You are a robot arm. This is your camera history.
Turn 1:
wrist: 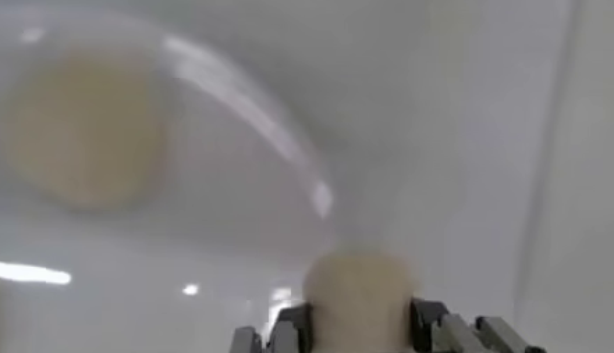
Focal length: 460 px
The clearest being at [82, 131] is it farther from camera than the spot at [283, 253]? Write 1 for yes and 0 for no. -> 0
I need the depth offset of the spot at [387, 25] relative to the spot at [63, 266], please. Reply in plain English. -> The distance from the camera to the spot at [387, 25] minus the distance to the spot at [63, 266] comes out to 3.3 inches.
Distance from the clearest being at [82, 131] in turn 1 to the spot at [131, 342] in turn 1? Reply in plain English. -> Going straight from the spot at [131, 342] in turn 1 to the clearest being at [82, 131] in turn 1 covers 5.3 inches.
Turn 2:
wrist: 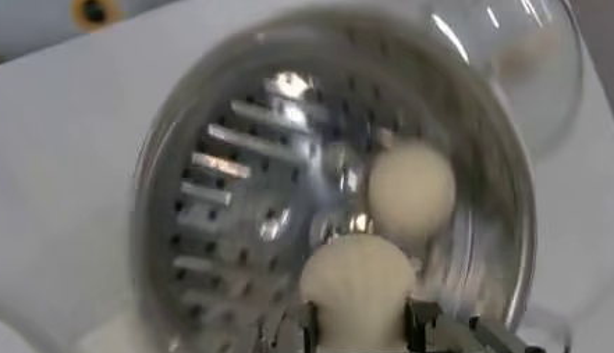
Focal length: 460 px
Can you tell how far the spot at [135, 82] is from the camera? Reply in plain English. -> The camera's distance to the spot at [135, 82] comes out to 18.8 inches.
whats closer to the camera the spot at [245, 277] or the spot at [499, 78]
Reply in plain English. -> Weighing the spot at [245, 277] against the spot at [499, 78] for camera distance, the nearer is the spot at [245, 277].
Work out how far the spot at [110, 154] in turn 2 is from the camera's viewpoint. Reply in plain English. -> From where the picture was taken, the spot at [110, 154] in turn 2 is about 18.2 inches away.
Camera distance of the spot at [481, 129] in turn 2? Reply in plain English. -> Along the camera's viewing axis, the spot at [481, 129] in turn 2 is 14.6 inches out.
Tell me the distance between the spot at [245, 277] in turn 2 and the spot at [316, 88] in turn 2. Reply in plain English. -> Between the spot at [245, 277] in turn 2 and the spot at [316, 88] in turn 2, the distance is 6.2 inches.
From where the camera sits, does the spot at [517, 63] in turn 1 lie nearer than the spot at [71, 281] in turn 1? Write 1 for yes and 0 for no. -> 0
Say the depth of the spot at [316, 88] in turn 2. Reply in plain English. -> Seen from the camera, the spot at [316, 88] in turn 2 lies at a depth of 14.5 inches.
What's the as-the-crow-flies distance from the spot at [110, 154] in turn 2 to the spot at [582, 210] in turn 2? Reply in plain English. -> A straight line from the spot at [110, 154] in turn 2 to the spot at [582, 210] in turn 2 would be 25.6 inches long.
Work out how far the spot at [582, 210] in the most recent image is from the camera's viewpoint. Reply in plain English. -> The spot at [582, 210] in the most recent image sits 26.4 inches from the camera.
